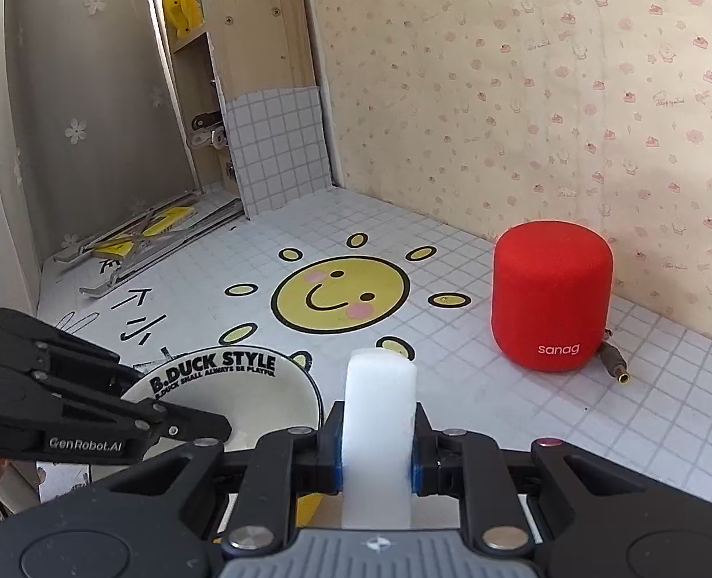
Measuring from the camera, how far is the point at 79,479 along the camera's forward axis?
230 mm

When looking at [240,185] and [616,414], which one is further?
[240,185]

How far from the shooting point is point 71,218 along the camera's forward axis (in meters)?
0.583

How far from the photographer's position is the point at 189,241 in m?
0.527

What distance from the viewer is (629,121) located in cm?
24.4

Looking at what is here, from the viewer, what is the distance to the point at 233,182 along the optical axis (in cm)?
63.9

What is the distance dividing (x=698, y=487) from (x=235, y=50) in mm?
597

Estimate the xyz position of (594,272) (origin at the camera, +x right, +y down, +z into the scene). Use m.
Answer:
(0.135, -0.011, 0.219)

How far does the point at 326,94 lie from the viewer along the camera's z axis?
534 mm

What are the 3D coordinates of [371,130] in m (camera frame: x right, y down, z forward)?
(0.017, -0.193, 0.500)

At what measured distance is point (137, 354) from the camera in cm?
34.2

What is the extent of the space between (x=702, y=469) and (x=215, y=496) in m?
0.247

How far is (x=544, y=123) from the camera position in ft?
1.012

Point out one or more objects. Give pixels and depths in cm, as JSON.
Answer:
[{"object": "white sponge block", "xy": [379, 394], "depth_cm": 10.4}]

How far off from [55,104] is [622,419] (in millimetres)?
740

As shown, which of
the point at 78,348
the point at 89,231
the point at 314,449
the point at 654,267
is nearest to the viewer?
the point at 314,449

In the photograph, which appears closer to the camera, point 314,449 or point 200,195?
point 314,449
